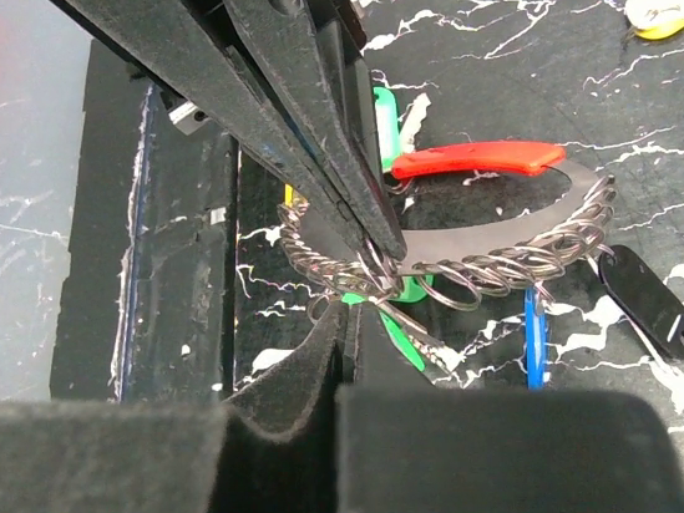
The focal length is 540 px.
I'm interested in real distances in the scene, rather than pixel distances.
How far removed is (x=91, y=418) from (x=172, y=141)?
12.96 inches

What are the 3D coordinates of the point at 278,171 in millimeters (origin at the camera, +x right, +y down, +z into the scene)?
(-17, -24, 152)

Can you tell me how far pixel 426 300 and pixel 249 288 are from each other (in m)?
0.095

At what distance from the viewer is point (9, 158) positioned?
411 millimetres

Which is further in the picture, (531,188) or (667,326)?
(531,188)

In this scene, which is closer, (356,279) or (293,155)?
(293,155)

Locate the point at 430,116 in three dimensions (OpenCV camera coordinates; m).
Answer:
(0.043, -0.068, 0.260)

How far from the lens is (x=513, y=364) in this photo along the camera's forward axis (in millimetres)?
210

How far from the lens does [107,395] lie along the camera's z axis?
298 millimetres

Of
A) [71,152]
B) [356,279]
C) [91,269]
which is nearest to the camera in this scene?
[356,279]

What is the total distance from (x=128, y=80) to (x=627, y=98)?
311 mm

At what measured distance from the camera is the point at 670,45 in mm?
217

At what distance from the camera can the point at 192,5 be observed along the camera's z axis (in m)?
0.135

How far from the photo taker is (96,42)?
0.404 m

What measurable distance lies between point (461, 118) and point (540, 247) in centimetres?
11.7

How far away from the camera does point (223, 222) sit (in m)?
0.302

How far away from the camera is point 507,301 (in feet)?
0.716

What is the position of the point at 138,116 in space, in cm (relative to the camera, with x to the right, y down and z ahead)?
(-13.1, -9.1, 35.7)

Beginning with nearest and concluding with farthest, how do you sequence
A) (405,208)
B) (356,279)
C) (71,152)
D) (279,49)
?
1. (279,49)
2. (356,279)
3. (405,208)
4. (71,152)

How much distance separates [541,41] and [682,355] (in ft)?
0.498

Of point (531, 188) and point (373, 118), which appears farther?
point (531, 188)

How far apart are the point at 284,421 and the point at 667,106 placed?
21.6cm

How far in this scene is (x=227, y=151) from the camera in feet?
1.040
